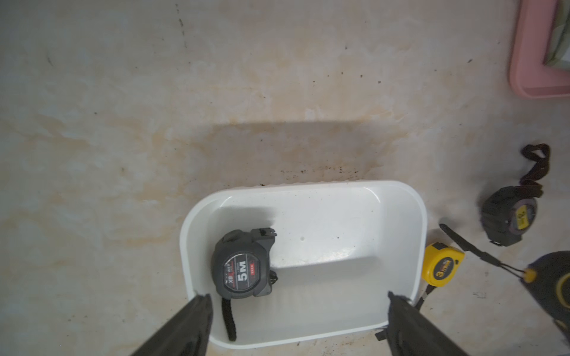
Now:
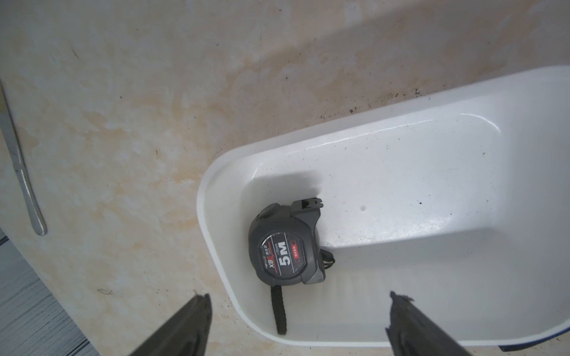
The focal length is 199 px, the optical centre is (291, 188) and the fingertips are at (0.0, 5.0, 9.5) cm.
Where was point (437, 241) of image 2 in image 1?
[346, 264]
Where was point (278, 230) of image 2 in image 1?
[242, 252]
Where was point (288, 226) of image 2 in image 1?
[250, 249]
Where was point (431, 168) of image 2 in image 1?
[345, 216]
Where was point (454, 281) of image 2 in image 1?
[354, 291]
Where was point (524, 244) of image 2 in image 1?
[389, 266]
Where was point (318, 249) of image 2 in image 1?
[269, 268]
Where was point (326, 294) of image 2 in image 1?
[268, 305]
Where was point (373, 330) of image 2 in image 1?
[304, 329]
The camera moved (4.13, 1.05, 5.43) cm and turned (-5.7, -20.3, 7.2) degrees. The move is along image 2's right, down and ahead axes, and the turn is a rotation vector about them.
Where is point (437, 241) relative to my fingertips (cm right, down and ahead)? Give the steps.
Match in image 1: (346, 264)
Lens distortion: small
Without the rotation = (346, 264) rotated by (5.7, 20.3, -7.2) degrees = (441, 241)
Shift in x = 441 − 437 = 4 px, too small to triangulate
Estimated depth ≈ 18.5 cm
Right of the camera ≈ 13.5 cm
Down from the camera ≈ 4.5 cm
Offset = (right, down, depth) − fingertips = (13.5, 4.5, 18.5) − (0.0, 5.0, 9.5) = (13.5, -0.5, 9.0) cm
Between the fingers? no
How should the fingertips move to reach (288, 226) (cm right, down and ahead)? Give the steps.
Match in image 1: (250, 249)
Lens distortion: small
Without the rotation = (250, 249) rotated by (5.7, 20.3, -7.2) degrees = (328, 228)
Shift in x = 328 − 288 = 40 px
Pixels from centre = 328 − 291 = 37 px
Depth = (focal length × move right − pixels from centre × move ahead) / shift = (199 × 4.13 − 37 × 5.43) / 40 = (821.87 − 200.91) / 40 = 620.96 / 40 = 15.5 cm
Right of the camera ≈ -0.2 cm
Down from the camera ≈ 2.7 cm
Offset = (right, down, depth) − fingertips = (-0.2, 2.7, 15.5) − (0.0, 5.0, 9.5) = (-0.2, -2.3, 6.0) cm
Between the fingers? no
